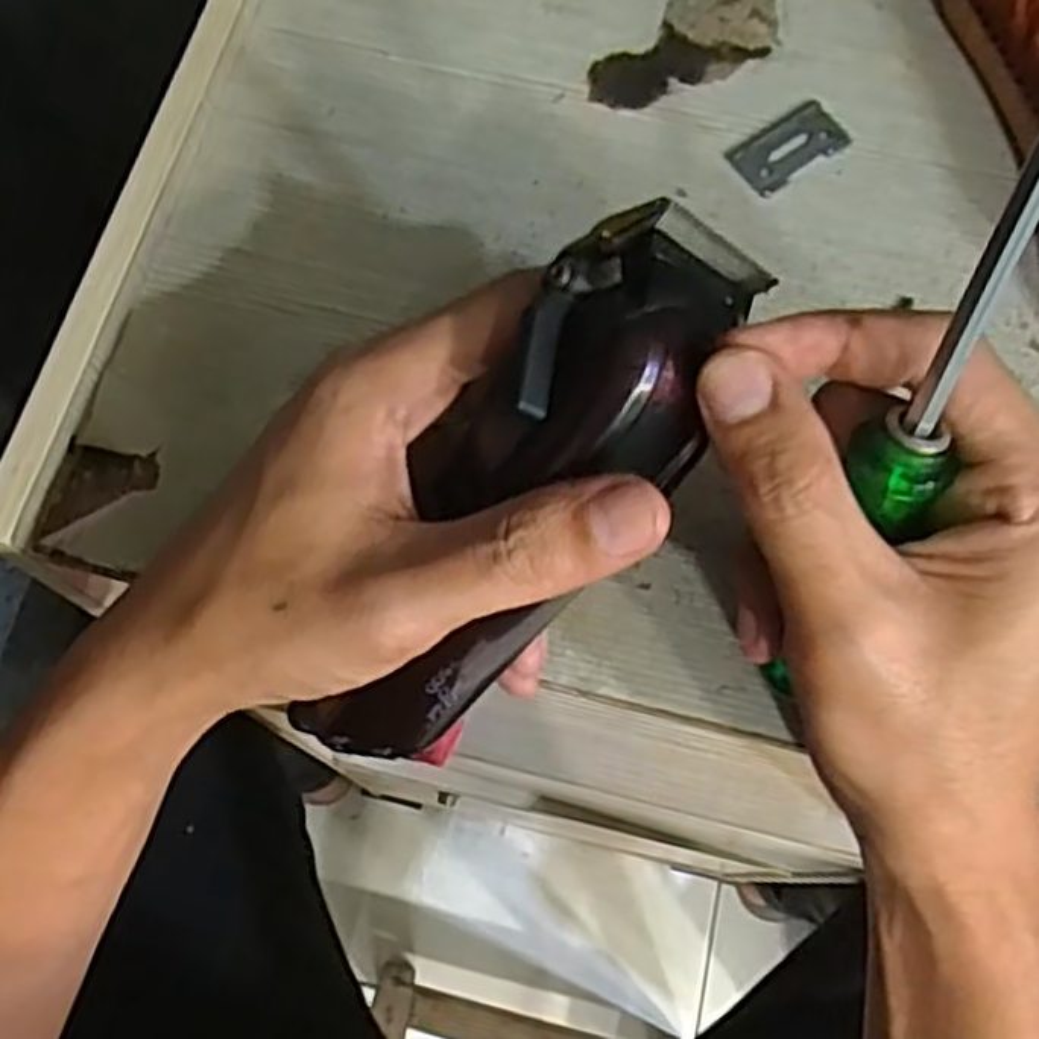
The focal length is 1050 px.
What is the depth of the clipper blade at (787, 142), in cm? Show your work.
Edge pixels: (741, 177), (834, 118)
True size ≈ 3.8 cm
Apparent size = sqrt((834 - 741)^2 + (177 - 118)^2) = 110 px
Distance from the camera = focal length * true size / apparent size = 1050 * 3.8 / 110 = 36.3 cm
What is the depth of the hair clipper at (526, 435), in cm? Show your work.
Edge pixels: (721, 236), (329, 749)
True size ≈ 16.2 cm
Apparent size = sqrt((721 - 329)^2 + (749 - 236)^2) = 646 px
Distance from the camera = focal length * true size / apparent size = 1050 * 16.2 / 646 = 26.3 cm
